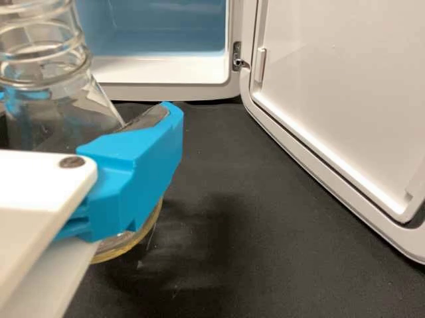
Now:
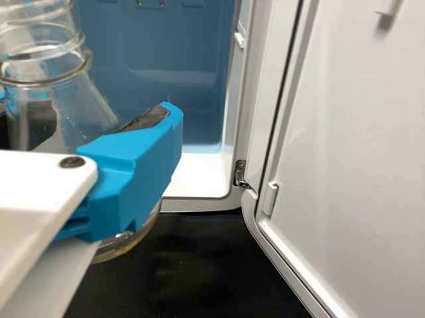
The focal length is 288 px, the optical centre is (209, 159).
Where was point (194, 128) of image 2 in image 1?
[201, 41]
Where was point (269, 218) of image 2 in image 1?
[261, 86]
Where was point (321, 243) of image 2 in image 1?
[299, 84]
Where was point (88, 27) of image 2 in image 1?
out of view
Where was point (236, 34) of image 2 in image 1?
out of view
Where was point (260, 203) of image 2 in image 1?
[252, 73]
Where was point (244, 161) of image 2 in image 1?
[240, 42]
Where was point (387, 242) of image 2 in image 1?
[342, 47]
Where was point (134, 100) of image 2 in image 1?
[147, 20]
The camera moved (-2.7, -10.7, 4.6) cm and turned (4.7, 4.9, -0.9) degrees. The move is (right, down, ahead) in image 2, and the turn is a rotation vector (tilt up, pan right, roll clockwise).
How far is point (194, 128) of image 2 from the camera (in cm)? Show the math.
Same point in image 1: (201, 41)
Lens distortion: small
Without the rotation = (201, 41) rotated by (-4.7, -4.9, 0.9) degrees = (178, 67)
Parallax in y = 67 - 128 = -61 px
Pixels from centre = 67 - 159 = -92 px
Depth = (focal length × move down - pixels from centre × move ahead) / parallax = (288 × (-10.7) - (-92) × 4.6) / (-61) = (-3081.6 - (-423.2)) / (-61) = -2658.4 / (-61) = 43.6 cm
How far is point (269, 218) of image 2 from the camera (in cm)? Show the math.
Same point in image 1: (261, 86)
Lens distortion: small
Without the rotation = (261, 86) rotated by (-4.7, -4.9, 0.9) degrees = (236, 112)
Parallax in y = 112 - 218 = -106 px
Pixels from centre = 112 - 159 = -47 px
Depth = (focal length × move down - pixels from centre × move ahead) / parallax = (288 × (-10.7) - (-47) × 4.6) / (-106) = (-3081.6 - (-216.2)) / (-106) = -2865.4 / (-106) = 27.0 cm
